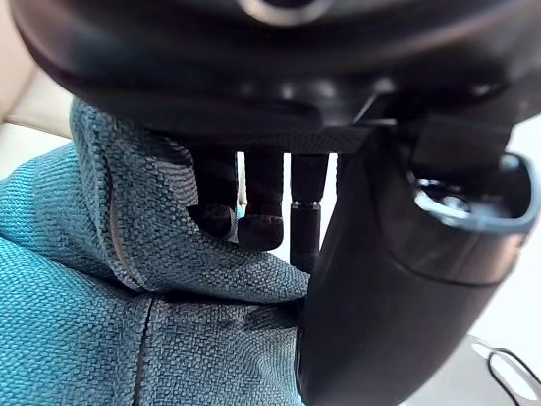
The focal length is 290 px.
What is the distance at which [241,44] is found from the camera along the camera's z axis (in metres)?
0.044

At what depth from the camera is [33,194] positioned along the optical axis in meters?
0.080

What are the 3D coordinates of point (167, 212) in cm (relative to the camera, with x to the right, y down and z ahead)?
(-2.2, 0.2, 6.5)

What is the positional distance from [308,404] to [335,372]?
17 millimetres

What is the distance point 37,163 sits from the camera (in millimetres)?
86

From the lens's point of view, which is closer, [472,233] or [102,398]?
[472,233]

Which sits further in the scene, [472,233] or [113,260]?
[113,260]

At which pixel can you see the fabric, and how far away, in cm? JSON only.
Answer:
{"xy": [210, 268], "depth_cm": 7.1}

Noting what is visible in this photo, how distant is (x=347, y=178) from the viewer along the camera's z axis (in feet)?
0.187

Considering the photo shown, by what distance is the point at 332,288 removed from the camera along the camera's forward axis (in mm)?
58

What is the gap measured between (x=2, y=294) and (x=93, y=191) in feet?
0.117

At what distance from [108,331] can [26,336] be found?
0.017 metres

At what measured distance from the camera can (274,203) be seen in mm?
127

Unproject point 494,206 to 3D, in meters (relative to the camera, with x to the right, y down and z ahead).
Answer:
(0.036, 0.001, 0.045)

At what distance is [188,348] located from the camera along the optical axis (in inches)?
2.89

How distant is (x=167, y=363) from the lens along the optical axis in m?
0.074

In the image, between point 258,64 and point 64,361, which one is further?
point 64,361

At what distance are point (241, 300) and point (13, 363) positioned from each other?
0.051 m
